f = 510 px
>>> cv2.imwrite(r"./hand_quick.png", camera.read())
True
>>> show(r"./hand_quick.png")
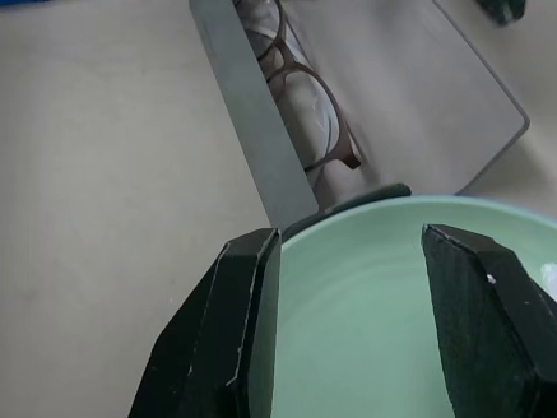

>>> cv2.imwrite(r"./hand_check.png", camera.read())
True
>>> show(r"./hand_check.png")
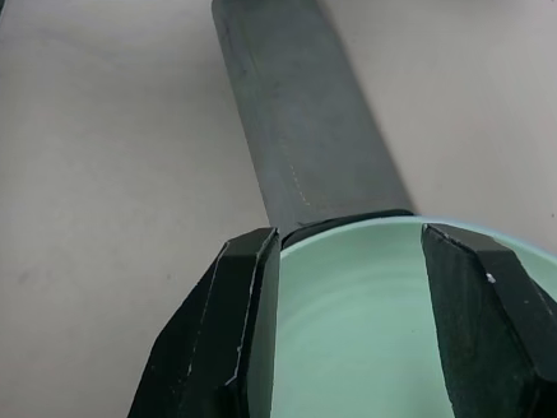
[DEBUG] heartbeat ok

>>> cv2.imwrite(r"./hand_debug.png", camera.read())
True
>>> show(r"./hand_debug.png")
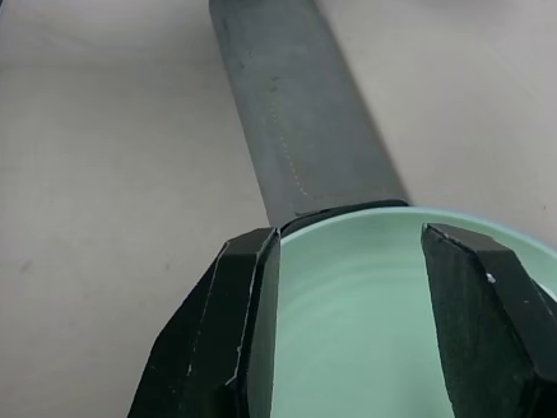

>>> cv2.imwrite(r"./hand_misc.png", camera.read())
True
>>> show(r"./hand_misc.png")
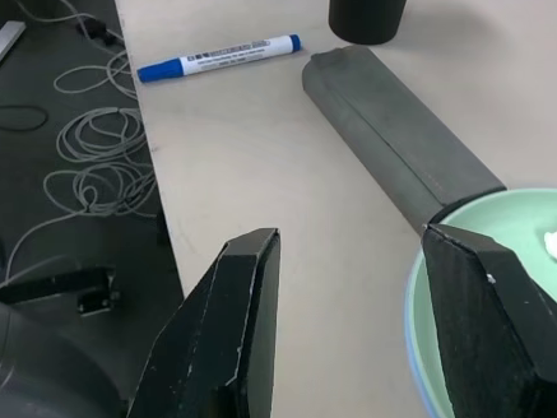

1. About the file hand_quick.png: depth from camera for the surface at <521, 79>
9.1 inches
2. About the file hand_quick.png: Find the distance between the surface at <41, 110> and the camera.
8.8 inches
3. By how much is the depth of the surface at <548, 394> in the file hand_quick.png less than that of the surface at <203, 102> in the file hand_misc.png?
10.0 inches
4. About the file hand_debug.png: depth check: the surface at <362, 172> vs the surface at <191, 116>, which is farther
The surface at <191, 116>
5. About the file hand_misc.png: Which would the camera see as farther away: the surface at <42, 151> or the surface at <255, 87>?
The surface at <42, 151>
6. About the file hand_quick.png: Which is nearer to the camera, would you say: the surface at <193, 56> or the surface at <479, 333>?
The surface at <479, 333>
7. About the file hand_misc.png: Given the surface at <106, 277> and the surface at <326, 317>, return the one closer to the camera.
The surface at <326, 317>
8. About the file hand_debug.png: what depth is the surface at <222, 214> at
7.9 inches
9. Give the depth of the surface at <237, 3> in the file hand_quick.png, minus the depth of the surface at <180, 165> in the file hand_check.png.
1.3 inches
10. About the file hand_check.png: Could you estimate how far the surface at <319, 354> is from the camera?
6.7 inches
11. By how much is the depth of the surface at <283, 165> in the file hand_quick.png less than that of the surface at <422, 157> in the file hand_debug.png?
1.2 inches
